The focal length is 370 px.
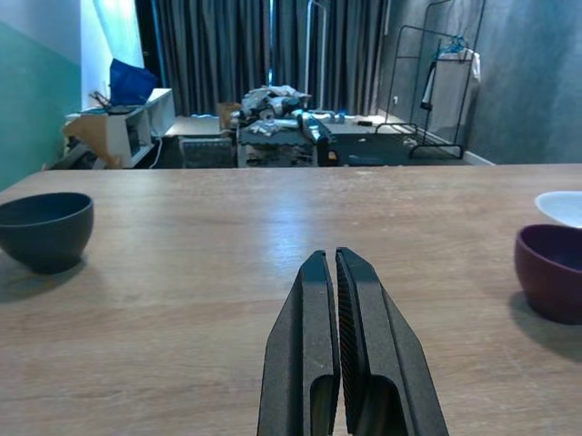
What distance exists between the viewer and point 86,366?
0.888 ft

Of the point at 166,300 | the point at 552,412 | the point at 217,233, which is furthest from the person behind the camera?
the point at 217,233

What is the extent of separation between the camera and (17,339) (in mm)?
294

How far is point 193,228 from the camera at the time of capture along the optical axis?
0.480 metres

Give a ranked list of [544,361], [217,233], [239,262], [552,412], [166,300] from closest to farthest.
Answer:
1. [552,412]
2. [544,361]
3. [166,300]
4. [239,262]
5. [217,233]

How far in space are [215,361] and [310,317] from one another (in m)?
0.228

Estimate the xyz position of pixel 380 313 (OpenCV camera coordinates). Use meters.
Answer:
(0.019, 0.021, 0.078)

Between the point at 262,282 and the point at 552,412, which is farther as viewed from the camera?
the point at 262,282

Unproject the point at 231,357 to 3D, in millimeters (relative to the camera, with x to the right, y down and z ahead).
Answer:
(-47, 110, 281)

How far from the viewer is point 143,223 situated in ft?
1.598

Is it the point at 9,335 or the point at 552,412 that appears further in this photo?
the point at 9,335

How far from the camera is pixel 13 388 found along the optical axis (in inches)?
9.94

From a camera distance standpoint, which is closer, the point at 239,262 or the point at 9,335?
the point at 9,335

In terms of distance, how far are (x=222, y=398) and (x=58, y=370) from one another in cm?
12.6

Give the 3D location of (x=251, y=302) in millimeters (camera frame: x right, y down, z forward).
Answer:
(-38, 82, 343)

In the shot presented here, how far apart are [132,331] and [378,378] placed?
28.9 centimetres

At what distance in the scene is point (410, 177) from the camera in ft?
2.261

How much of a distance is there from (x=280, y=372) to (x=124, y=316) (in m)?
0.296

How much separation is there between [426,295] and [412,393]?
1.038 feet

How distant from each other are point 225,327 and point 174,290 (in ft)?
0.254

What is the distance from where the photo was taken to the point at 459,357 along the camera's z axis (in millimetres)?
287

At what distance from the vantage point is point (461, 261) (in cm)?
41.8

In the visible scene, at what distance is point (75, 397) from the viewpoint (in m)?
0.247
